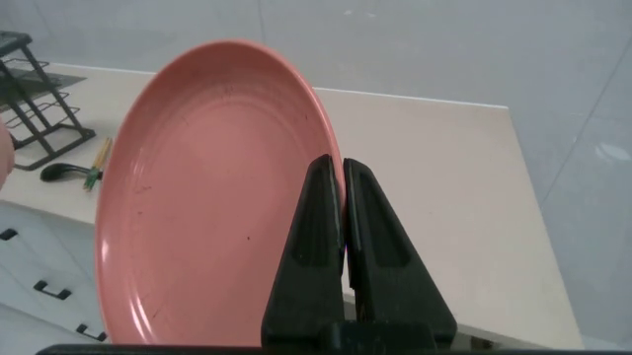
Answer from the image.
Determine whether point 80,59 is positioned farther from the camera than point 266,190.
yes
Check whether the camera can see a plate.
yes
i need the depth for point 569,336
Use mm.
372
